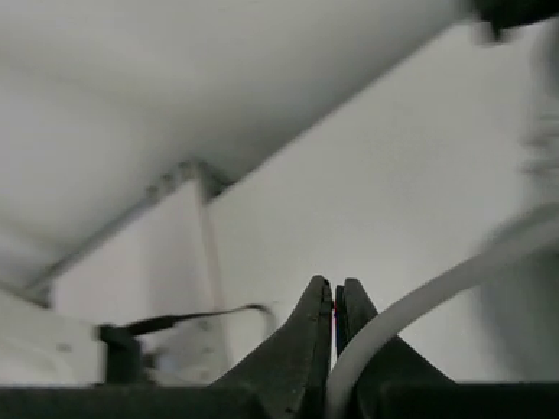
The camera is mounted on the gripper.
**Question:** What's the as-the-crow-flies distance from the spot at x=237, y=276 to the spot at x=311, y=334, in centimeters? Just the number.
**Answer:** 52.4

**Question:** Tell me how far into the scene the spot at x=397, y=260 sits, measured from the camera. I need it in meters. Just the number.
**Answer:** 0.501

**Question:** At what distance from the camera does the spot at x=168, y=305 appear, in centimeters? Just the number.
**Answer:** 65.7

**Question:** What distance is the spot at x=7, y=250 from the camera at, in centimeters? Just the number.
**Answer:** 85.8

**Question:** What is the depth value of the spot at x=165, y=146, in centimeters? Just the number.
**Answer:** 76.8

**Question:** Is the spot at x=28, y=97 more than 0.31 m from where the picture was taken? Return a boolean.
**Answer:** true

